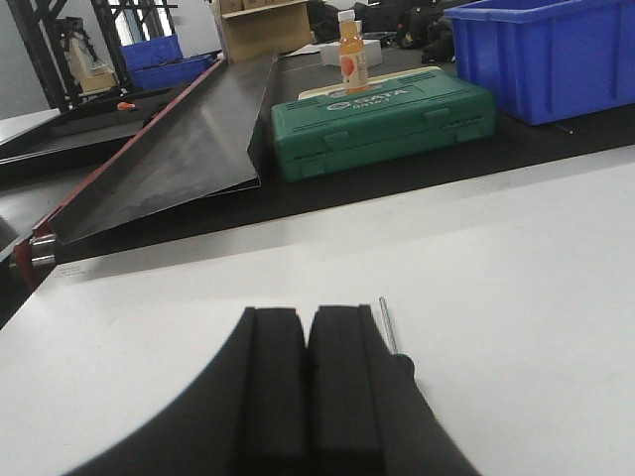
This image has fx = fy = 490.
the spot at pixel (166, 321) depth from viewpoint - 559 mm.
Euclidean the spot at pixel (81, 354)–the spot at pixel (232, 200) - 327 mm.
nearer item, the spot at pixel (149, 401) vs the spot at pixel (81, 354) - The spot at pixel (149, 401).
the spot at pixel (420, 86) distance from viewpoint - 870 mm.
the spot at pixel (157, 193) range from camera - 779 mm.
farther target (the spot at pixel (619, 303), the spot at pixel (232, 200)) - The spot at pixel (232, 200).
